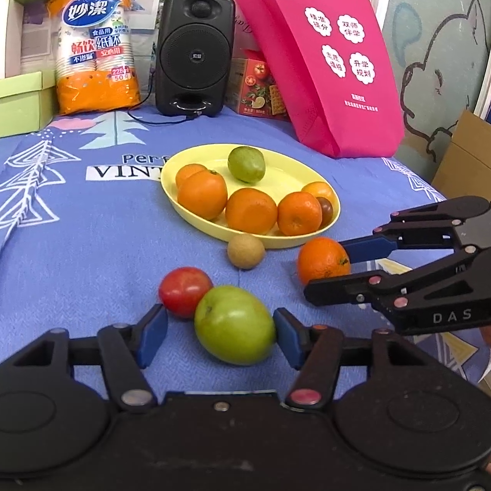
Operator: If objects were handed over in order from the top of the image to the bottom, which of the green fruit @ (233, 325) or the black speaker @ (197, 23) would be handed over last?
Robot: the green fruit
Operator: When a scanner sweeps this picture from top to bottom, does it reach the black speaker later than the red tomato @ (182, 289)?
Robot: no
